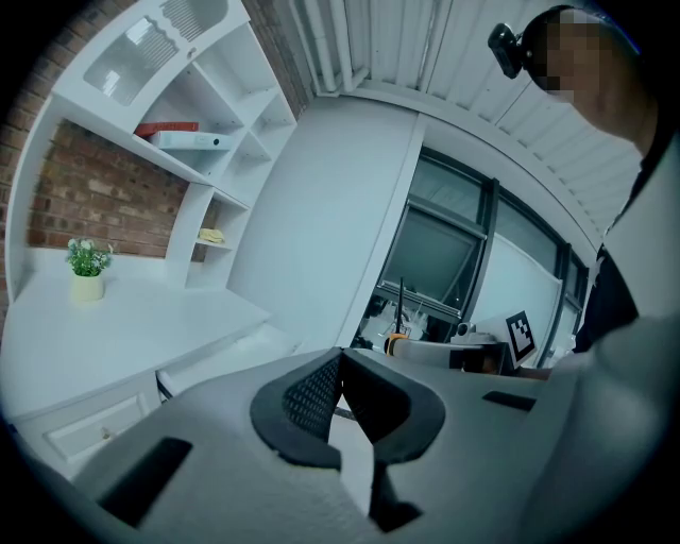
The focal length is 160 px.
Of the two, point (414, 255) and point (245, 257), the farther is point (414, 255).
The estimated depth of point (379, 180) from the camera is 1.08 m.
Comparing how far point (235, 175) and point (472, 187) are from the camera, the farther is point (472, 187).
Relative to the camera, point (460, 306) sits at a depth of 1.26 m.
From the lens, point (421, 177) is about 1.47 m away.
The 3D distance between point (421, 177) and point (379, 180) comes to 0.76 m.
Point (414, 255) and point (460, 306) are 0.64 m apart.
